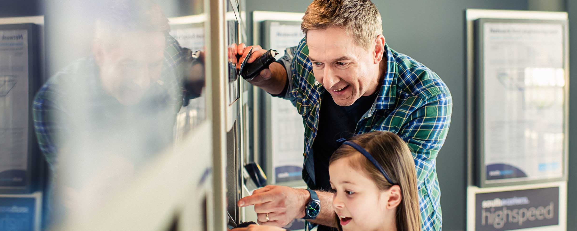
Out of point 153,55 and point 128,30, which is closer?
point 128,30

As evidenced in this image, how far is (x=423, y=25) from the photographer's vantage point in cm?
377

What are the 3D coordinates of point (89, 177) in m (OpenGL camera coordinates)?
(-0.11, -0.04, -0.24)

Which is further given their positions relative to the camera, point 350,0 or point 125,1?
point 350,0

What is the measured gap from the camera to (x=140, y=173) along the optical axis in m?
0.34

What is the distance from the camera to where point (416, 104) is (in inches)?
48.1

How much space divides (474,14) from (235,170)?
269cm

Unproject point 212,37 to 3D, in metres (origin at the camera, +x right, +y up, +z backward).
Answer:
(-0.12, 0.12, -0.66)

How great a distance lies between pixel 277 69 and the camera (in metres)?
1.60

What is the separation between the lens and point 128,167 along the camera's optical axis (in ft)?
1.02

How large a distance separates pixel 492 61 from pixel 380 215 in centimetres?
255

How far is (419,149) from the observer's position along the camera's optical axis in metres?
1.22

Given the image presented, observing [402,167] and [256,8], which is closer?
[402,167]

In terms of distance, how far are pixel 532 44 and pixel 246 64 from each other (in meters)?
2.80

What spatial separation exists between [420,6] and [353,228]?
3187 millimetres

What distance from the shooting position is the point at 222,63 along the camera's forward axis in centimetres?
67

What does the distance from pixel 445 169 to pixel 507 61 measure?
1.22 meters

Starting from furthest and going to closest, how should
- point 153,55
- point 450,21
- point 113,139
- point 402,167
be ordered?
point 450,21
point 402,167
point 153,55
point 113,139

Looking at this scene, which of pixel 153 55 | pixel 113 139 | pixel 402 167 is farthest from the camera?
pixel 402 167

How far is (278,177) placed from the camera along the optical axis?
3345 mm

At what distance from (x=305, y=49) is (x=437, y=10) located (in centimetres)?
272

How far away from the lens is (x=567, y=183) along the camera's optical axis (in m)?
3.56

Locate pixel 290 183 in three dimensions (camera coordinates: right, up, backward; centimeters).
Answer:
(2, -55, -337)
